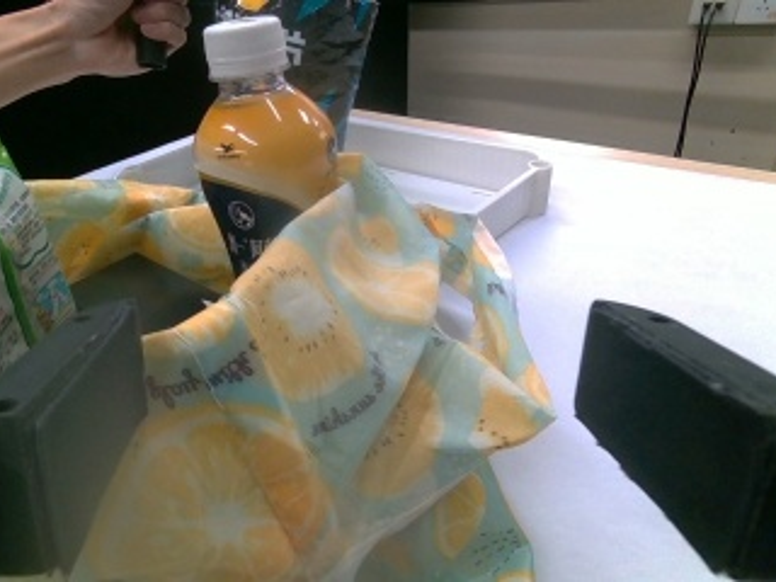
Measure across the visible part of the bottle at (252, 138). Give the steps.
Actual size ≈ 5.4 cm
Opposite edges: (194, 161), (321, 112)
Size in pixels = √((321 - 194)² + (161 - 112)²) = 136 px
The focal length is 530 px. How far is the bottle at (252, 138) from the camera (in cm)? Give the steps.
Distance = focal length · actual size / size in pixels = 530 · 5.4 / 136 = 21.0 cm
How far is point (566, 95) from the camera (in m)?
1.469
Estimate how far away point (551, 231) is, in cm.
36.1
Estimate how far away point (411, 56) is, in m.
1.769
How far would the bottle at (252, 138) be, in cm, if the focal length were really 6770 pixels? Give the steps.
Distance = focal length · actual size / size in pixels = 6770 · 5.4 / 136 = 268.8 cm
